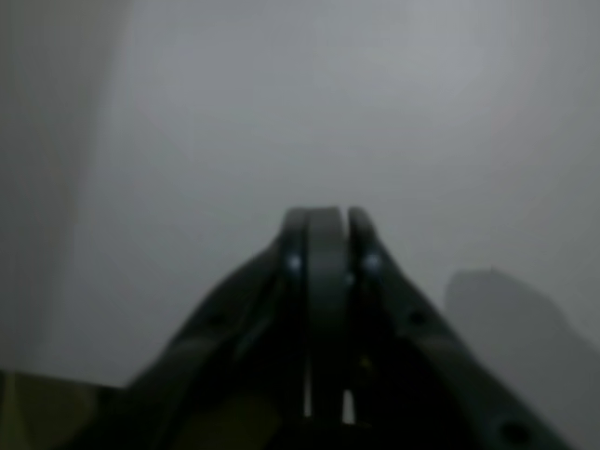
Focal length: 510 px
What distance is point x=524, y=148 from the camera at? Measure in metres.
The camera is 0.162 m from point x=524, y=148.
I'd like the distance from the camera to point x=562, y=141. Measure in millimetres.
The camera is 156 mm from point x=562, y=141.
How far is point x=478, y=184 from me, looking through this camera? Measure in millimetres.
It's roughly 170 mm from the lens.
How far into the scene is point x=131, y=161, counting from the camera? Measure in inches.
I'd estimate 10.0 in.
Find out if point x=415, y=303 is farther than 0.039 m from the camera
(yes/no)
yes
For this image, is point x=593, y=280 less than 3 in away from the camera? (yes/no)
no
